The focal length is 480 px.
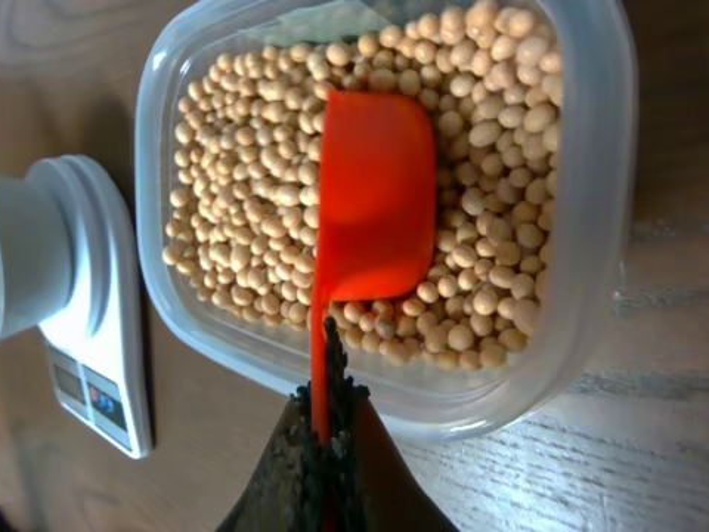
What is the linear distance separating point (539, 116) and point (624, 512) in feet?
0.414

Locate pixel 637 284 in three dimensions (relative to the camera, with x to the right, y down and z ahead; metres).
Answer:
(0.083, 0.005, 0.147)

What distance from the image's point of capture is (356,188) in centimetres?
11.8

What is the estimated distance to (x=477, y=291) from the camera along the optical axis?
126mm

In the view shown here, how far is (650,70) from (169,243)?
16.6 centimetres

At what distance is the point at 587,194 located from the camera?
87mm

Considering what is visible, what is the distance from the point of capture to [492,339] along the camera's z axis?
124 mm

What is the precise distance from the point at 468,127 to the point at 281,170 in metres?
0.061

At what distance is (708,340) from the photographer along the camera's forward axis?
0.455 ft

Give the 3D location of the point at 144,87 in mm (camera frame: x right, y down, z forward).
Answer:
(-77, -65, 169)

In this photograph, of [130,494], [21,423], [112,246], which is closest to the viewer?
[112,246]

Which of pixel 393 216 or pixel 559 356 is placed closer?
pixel 559 356

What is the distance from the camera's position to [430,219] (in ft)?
0.412

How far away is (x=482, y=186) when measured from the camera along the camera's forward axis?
0.128 m

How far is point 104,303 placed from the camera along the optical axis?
0.315 m

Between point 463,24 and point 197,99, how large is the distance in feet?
0.330

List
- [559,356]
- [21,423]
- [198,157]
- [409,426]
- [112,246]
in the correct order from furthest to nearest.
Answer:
[21,423]
[112,246]
[198,157]
[409,426]
[559,356]

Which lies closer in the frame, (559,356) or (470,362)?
(559,356)

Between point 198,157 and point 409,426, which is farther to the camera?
point 198,157

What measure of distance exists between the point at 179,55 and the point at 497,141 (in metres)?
0.112

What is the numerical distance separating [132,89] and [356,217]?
0.273m

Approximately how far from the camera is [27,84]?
1.432 ft

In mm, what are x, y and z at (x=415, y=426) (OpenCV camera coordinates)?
(14, 37, 112)
